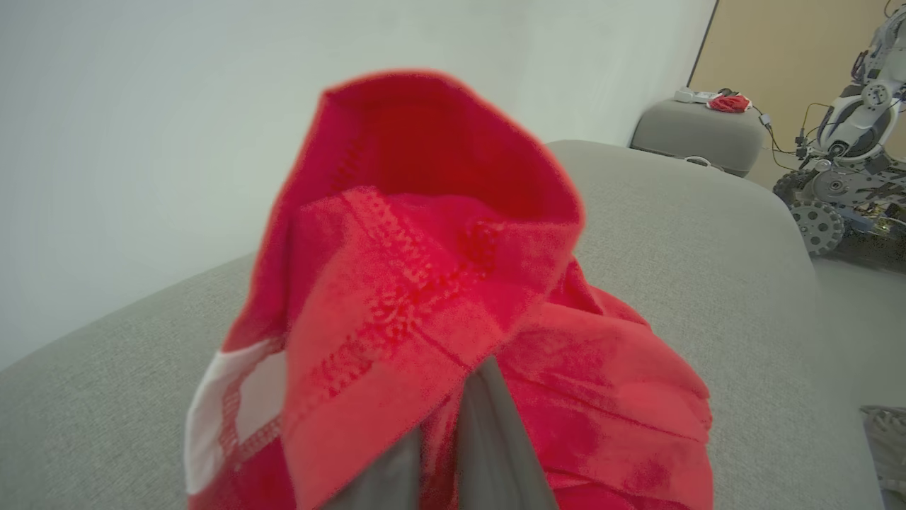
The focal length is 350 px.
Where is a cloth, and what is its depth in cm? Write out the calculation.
Pixel: (727, 103)
Edge pixels: (707, 103), (751, 103)
Size in pixels = 751 - 707 = 44 px
Actual size ≈ 18.6 cm
Depth = focal length * actual size / size in pixels = 350 * 18.6 / 44 = 148.0 cm
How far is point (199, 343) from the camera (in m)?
0.198
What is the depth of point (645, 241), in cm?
36.5
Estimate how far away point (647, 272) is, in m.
0.315
